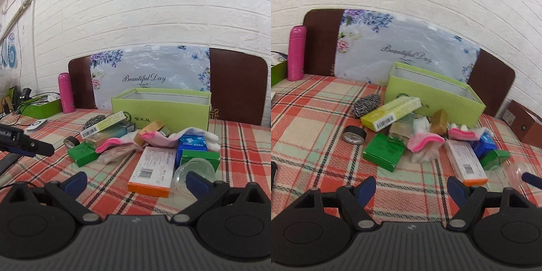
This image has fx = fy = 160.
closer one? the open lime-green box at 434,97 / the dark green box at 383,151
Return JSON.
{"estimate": "dark green box"}

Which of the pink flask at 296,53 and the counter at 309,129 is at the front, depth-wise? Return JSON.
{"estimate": "counter"}

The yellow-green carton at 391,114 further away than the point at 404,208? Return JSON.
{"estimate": true}

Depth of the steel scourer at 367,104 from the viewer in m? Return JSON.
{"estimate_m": 0.333}

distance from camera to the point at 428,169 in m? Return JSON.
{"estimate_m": 0.281}

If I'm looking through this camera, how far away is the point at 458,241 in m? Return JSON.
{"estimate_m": 0.046}

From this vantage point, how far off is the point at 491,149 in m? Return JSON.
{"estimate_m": 0.316}

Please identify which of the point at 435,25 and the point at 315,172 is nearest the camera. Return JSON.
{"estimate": "point at 315,172"}

